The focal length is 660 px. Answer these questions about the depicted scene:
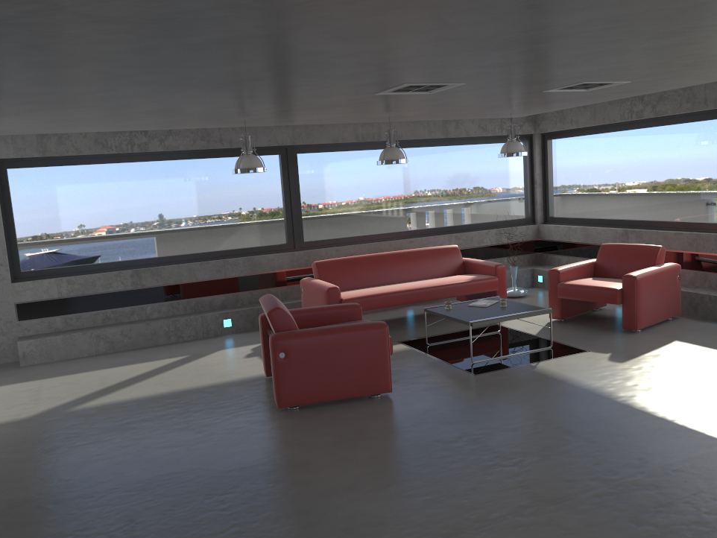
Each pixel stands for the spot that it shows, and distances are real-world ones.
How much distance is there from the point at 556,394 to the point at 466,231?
5.26 metres

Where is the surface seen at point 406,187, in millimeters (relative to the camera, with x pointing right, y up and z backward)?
(739, 1255, -10185)

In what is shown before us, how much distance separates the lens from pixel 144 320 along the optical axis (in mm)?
8565

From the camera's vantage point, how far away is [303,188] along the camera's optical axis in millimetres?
9523

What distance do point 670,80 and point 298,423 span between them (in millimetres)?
4684

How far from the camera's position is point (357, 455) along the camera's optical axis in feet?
15.3

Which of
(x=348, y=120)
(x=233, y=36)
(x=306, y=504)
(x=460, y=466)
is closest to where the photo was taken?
(x=233, y=36)

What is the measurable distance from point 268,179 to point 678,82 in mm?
5243

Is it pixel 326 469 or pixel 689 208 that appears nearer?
pixel 326 469

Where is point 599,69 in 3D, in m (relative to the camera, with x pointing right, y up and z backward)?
(1.88, 1.56, -5.19)

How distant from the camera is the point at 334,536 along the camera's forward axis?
11.9 ft

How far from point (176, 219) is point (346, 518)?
19.6 ft

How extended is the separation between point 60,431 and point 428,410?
309cm

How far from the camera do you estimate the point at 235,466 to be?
460 cm

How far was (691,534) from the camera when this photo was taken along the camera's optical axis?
3.40m

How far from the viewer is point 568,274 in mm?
8177

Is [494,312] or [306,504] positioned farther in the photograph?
[494,312]

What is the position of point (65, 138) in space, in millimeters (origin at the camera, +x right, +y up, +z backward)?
(-3583, 1593, -8083)

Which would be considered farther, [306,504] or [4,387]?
[4,387]

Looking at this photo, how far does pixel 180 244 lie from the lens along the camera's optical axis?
890 cm

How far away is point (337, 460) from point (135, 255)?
517 centimetres

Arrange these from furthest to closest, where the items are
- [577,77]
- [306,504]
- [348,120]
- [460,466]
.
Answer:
[348,120], [577,77], [460,466], [306,504]

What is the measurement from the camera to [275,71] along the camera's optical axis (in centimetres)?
424
